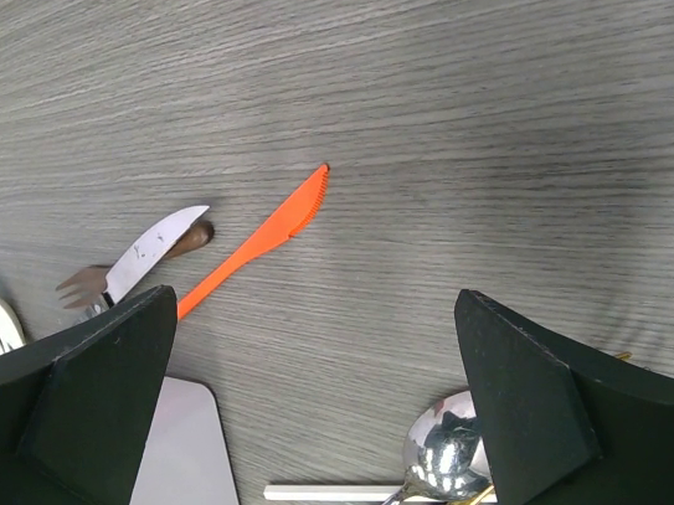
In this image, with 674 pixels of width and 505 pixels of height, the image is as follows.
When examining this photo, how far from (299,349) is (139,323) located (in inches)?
4.80

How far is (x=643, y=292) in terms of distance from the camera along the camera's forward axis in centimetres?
15.1

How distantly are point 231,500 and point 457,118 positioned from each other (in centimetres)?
25.1

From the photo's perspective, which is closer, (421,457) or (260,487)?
(421,457)

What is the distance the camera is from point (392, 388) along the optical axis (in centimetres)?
21.1

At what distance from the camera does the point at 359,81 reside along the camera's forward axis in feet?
0.594

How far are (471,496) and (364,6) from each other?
0.196m

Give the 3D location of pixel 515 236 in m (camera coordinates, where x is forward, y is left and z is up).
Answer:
(0.167, -0.061, 0.006)

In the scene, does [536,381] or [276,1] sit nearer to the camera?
[536,381]

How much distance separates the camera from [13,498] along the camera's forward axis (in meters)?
0.073

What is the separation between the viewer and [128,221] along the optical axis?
0.280 meters

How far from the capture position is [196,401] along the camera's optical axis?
284 millimetres

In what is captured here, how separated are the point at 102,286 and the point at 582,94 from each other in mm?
279

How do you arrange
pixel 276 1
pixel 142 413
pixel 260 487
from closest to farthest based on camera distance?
1. pixel 142 413
2. pixel 276 1
3. pixel 260 487

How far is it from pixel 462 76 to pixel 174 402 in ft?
0.811

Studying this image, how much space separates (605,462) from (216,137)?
20.0 centimetres

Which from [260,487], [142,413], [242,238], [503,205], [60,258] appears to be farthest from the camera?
[60,258]

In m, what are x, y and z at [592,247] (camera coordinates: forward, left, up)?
(0.155, -0.081, 0.002)

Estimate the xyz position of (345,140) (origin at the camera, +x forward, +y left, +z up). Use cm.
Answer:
(19.1, -0.3, 4.4)

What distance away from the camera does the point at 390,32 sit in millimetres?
170

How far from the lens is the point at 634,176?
0.144 meters

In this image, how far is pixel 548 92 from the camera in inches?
5.88

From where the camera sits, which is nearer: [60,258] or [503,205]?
[503,205]
